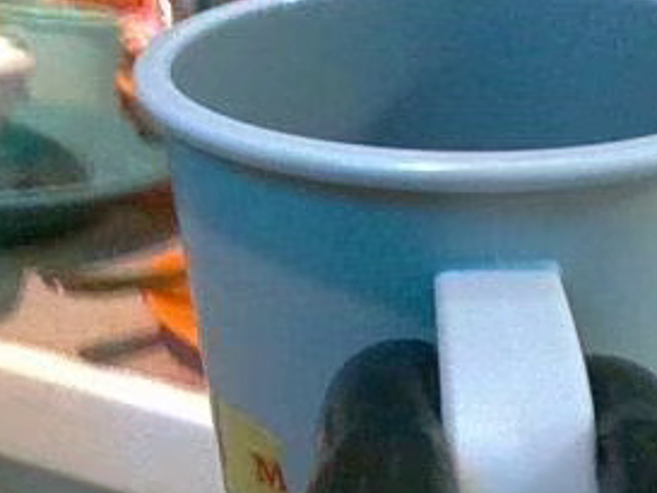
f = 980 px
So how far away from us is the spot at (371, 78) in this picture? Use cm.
Approximately 16.1 centimeters.
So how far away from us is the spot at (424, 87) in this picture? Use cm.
Approximately 16.2 centimeters.
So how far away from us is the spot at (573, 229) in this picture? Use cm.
Approximately 9.2 centimeters.
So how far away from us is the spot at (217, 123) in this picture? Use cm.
Approximately 10.3 centimeters.
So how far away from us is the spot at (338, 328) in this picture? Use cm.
Approximately 10.4 centimeters.
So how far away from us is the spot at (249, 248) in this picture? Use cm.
Approximately 10.8 centimeters.
